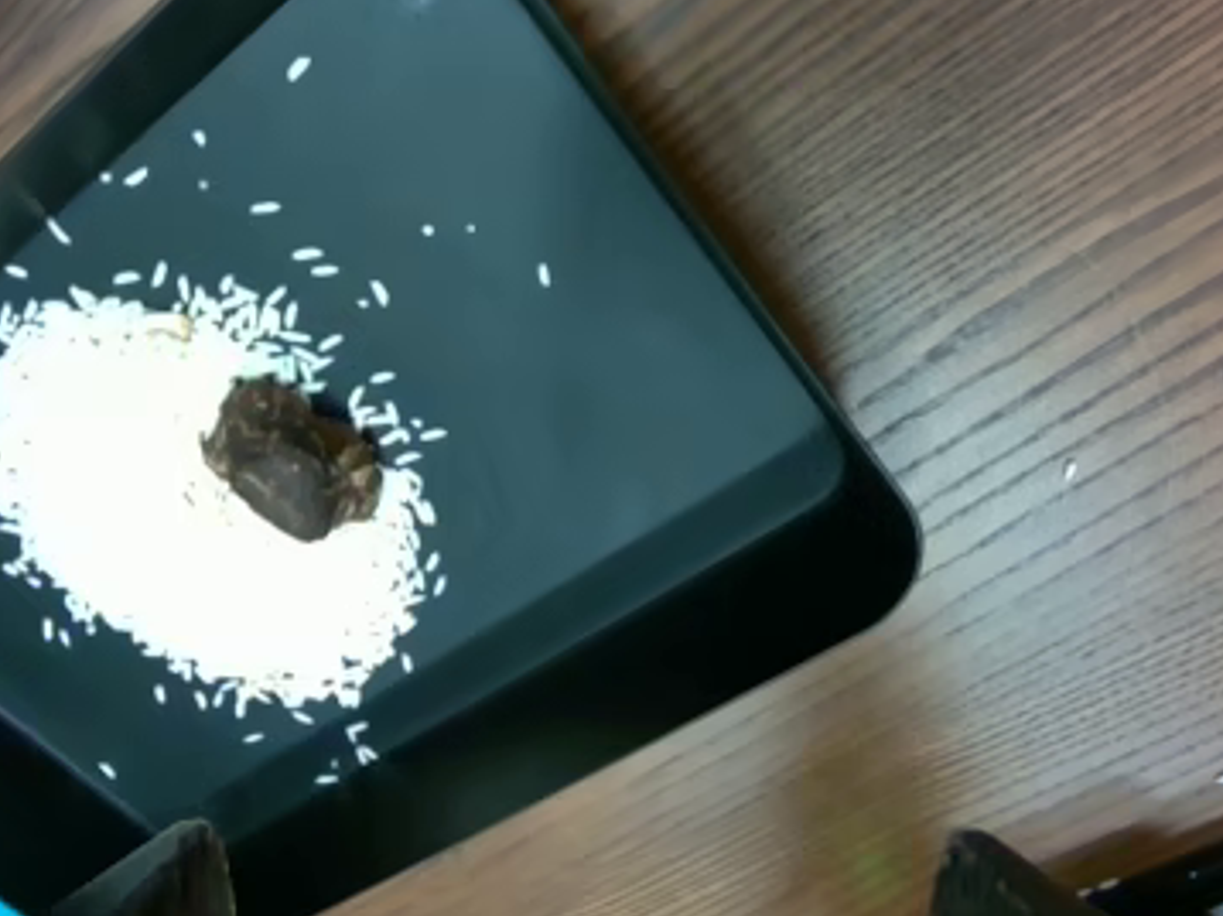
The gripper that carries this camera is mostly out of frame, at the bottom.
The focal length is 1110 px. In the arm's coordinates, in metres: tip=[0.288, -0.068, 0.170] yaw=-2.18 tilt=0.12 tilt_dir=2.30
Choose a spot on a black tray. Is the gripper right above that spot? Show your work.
Black tray: pixel (702, 551)
Going straight down, the gripper lands at: (601, 228)
Error right in the picture ≈ 0.027 m
Error up in the picture ≈ -0.086 m
Picture right, in the arm's axes = (cos(yaw), sin(yaw)) = (cos(-2.18), sin(-2.18)) = (-0.572, -0.820)
Picture up, in the arm's axes = (-sin(yaw), cos(yaw)) = (0.820, -0.572)
Move = error right · picture right + error up · picture up = 0.027 · (-0.572, -0.820) + (-0.086) · (0.820, -0.572) = (-0.086, 0.027) m
Target = tip + move = (0.288, -0.068) + (-0.086, 0.027) = (0.202, -0.041) m
Distance to move = √((-0.086)² + 0.027²) = 0.090 m
Lined up (within 0.02 m)? 0.090 ≥ 0.02, so no
